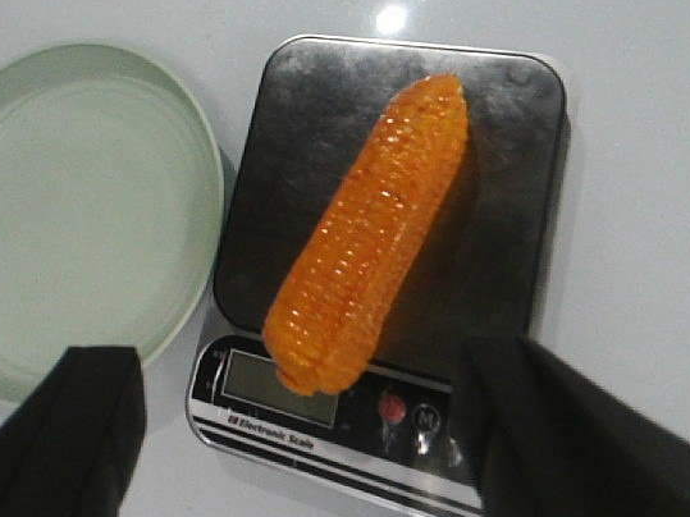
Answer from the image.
The direct distance between the scale located at (377, 442) and the plate located at (69, 196) works out to 0.214 m.
In the comparison of the corn and the scale, the larger is the scale.
The camera is separated from the corn by 0.233 m.
Along the camera's viewing axis, the plate is 0.359 m out.
The real width of the scale is roughly 0.137 m.
